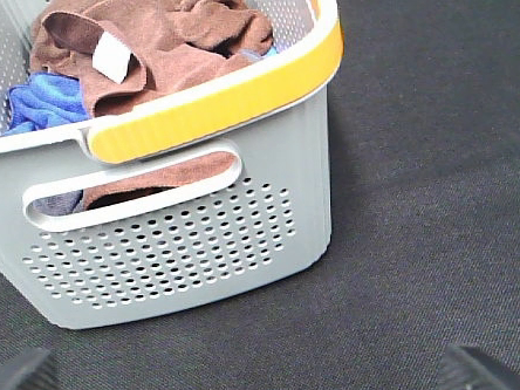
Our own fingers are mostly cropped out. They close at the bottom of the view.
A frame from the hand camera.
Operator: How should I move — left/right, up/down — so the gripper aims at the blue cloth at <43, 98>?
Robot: 165 mm to the left and 7 mm up
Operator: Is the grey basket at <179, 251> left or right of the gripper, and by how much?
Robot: 40 mm to the left
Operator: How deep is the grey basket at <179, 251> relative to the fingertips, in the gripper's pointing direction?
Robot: about 245 mm
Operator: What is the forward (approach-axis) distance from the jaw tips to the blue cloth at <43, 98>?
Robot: about 400 mm
